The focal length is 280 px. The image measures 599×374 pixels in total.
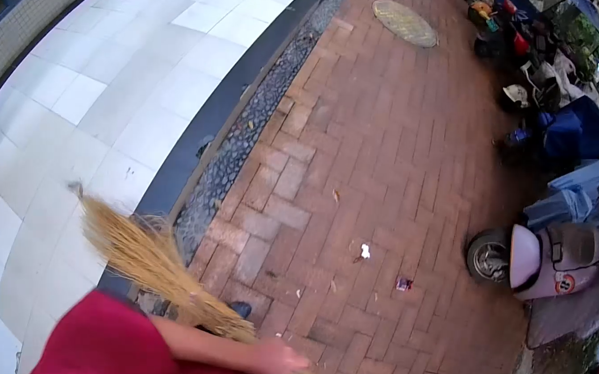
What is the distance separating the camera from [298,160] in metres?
1.402

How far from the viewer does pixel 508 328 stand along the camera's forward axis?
1.327 meters

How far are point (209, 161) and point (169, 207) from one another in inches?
13.22

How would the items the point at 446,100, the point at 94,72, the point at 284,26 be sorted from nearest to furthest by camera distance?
the point at 94,72
the point at 284,26
the point at 446,100

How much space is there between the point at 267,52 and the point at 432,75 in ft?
4.453

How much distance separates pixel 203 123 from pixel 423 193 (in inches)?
50.58

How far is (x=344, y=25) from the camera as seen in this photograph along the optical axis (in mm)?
1878

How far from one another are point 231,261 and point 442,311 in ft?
4.070

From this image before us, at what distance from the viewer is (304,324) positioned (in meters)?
1.185

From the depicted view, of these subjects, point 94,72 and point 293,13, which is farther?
point 293,13

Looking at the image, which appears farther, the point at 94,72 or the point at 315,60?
the point at 315,60

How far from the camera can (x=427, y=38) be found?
213.3cm

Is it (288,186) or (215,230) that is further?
(288,186)

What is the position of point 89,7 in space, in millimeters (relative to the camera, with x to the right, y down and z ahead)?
(-1596, -1441, 1316)

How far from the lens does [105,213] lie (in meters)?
0.946

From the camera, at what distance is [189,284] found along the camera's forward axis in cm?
62.9

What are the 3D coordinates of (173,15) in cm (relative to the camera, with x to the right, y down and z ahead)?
(-77.7, -111.2, 136.8)

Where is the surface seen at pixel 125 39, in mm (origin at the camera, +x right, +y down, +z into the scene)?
(-1013, -899, 1220)

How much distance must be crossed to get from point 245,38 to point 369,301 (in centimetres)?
160.5

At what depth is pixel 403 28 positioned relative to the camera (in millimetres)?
2081

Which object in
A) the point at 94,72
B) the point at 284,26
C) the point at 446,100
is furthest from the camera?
the point at 446,100

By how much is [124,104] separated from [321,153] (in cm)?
106.9

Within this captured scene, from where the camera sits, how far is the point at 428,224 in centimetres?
150.0
